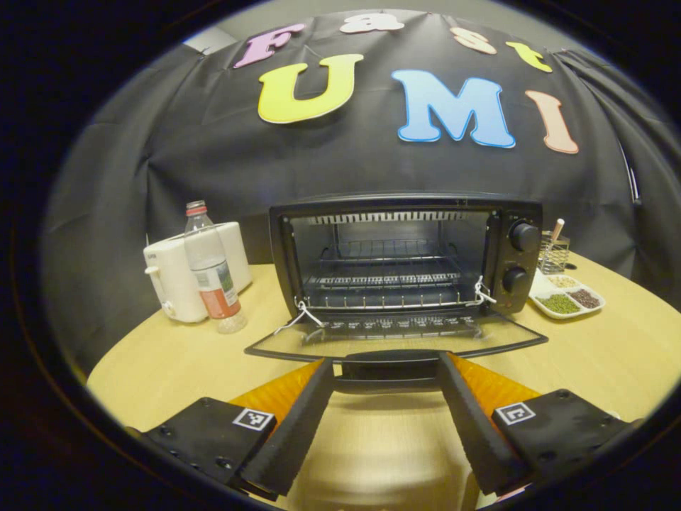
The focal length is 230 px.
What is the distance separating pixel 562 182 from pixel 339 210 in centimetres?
74.7

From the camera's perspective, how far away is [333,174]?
57.2cm

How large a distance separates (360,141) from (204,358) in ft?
2.10

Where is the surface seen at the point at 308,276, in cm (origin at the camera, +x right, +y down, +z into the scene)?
(-4.9, 3.6, 34.4)

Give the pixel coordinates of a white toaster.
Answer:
(172, 277)

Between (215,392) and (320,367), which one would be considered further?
(215,392)

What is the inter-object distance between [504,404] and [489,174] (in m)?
0.64

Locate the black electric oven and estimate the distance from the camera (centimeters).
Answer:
(405, 207), 23.9 centimeters

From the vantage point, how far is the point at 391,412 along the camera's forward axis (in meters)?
0.17

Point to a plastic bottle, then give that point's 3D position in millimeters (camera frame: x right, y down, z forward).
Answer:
[211,273], at (-201, 30, 308)

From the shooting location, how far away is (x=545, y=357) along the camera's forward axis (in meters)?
0.17

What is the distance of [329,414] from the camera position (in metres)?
0.18

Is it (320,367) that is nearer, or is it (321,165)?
(320,367)

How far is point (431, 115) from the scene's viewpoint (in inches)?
18.88

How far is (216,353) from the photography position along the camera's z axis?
28.8cm

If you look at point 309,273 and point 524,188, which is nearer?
point 309,273

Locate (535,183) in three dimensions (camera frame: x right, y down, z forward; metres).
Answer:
(0.566, -0.255, 0.454)

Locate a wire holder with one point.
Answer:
(553, 252)

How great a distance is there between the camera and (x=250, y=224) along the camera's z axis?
648 mm

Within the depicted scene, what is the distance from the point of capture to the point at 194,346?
11.88 inches

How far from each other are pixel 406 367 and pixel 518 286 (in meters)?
0.21
